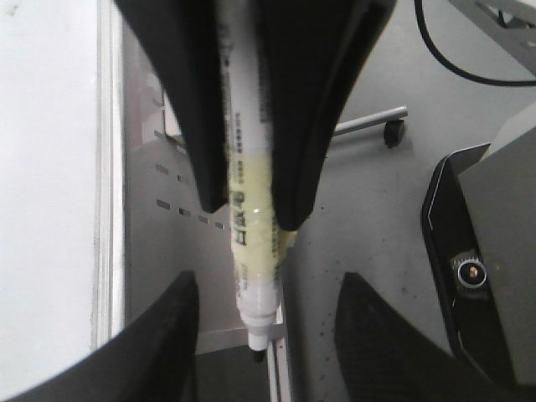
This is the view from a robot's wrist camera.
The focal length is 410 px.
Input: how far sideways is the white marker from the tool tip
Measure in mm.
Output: 3 mm to the left
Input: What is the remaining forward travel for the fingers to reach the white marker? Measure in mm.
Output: 19 mm
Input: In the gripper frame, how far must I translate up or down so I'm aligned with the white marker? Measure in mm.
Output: 10 mm up
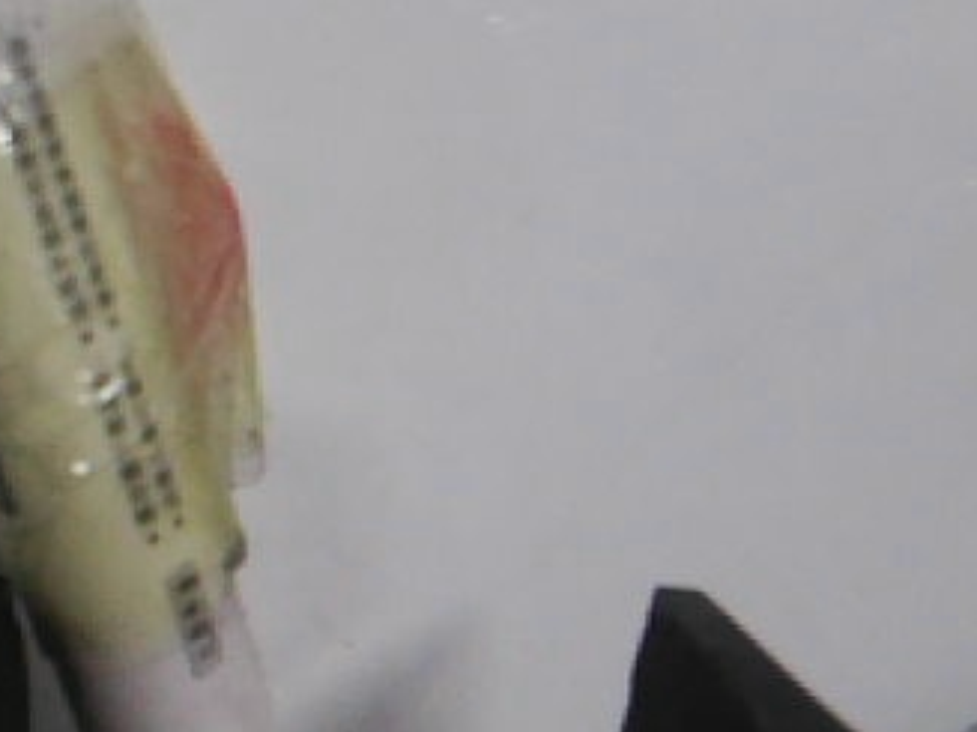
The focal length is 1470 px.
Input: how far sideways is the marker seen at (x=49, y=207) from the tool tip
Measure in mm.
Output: 20 mm to the left
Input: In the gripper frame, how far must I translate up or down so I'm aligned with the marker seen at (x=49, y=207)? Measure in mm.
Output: 40 mm up
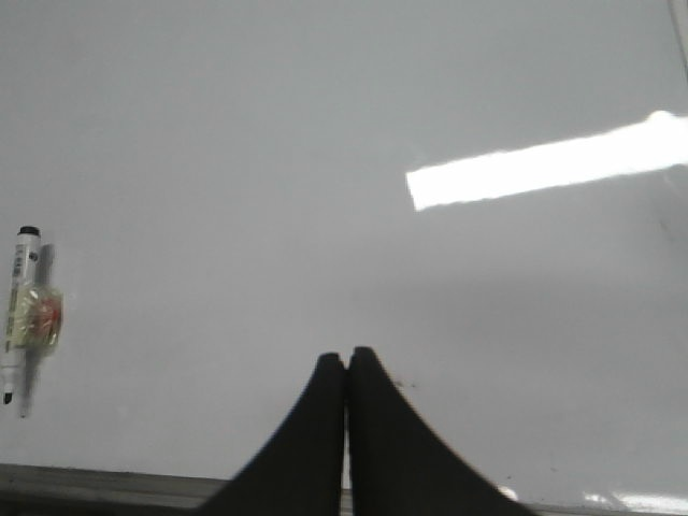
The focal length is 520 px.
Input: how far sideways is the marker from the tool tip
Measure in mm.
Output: 240 mm to the left
